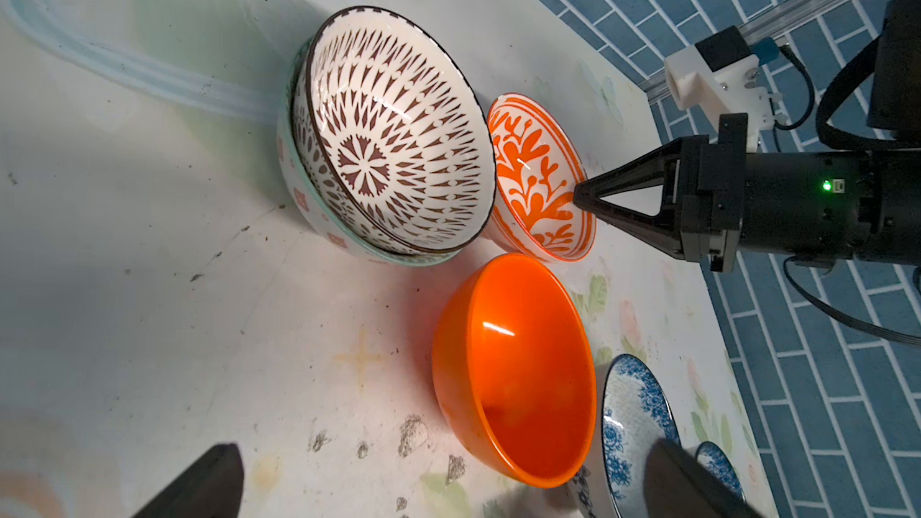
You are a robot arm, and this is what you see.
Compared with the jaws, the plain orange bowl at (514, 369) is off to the right.
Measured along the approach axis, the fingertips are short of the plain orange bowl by 132 millimetres.
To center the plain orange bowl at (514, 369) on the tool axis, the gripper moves 46 millimetres to the right and 116 millimetres down.
